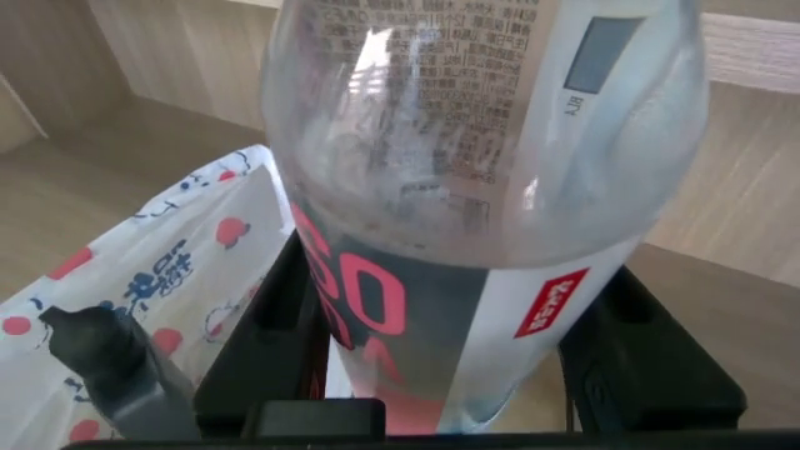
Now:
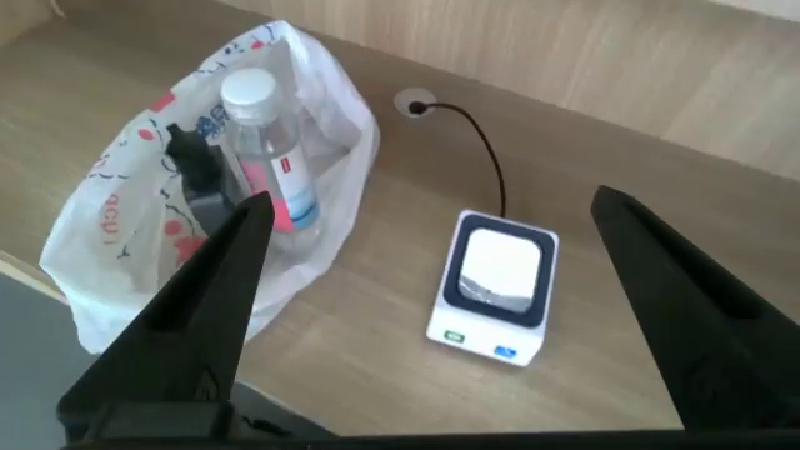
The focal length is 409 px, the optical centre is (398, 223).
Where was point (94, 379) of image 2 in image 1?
on the gripper
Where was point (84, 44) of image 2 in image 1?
[59, 167]
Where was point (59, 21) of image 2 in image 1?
[41, 142]
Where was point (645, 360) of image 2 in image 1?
out of view
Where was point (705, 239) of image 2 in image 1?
out of view
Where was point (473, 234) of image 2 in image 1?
out of view
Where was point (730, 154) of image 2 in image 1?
out of view
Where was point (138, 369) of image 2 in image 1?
on the gripper
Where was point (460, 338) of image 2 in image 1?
out of view
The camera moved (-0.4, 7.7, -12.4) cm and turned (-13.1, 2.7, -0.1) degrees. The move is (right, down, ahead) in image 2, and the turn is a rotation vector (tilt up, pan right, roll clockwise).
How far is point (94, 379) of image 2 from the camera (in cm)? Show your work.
Match in image 1: it moves with the camera, so can't triangulate
Estimated depth ~ 6.4 cm
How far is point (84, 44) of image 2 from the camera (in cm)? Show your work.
Match in image 1: (59, 167)
Lens distortion: small
Corrected for the turn = (59, 167) rotated by (13.1, -2.7, 0.1) degrees = (2, 61)
Disparity in x = 2 - 84 = -82 px
Pixels from centre = 2 - 398 = -396 px
Depth = (focal length * move right - pixels from centre * move ahead) / disparity = (409 * (-0.4) - (-396) * (-12.4)) / (-82) = (-163.6 - 4910.4) / (-82) = -5074 / (-82) = 61.9 cm
